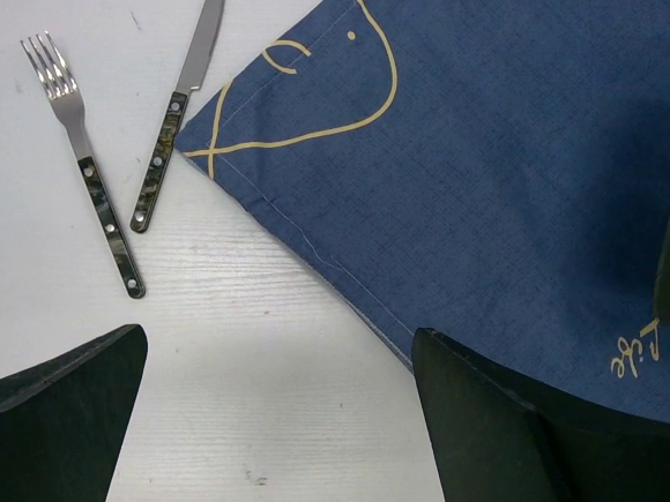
Q: Sideways direction to move the gripper away from the knife at [176, 120]?
A: right
Q: Is the fork at [87, 172] positioned on the left of my jaws? (yes/no)
A: Yes
Q: Will moving the gripper forward by 40 centimeters undershoot the knife at [176, 120] at the fingertips? (yes/no)
A: No
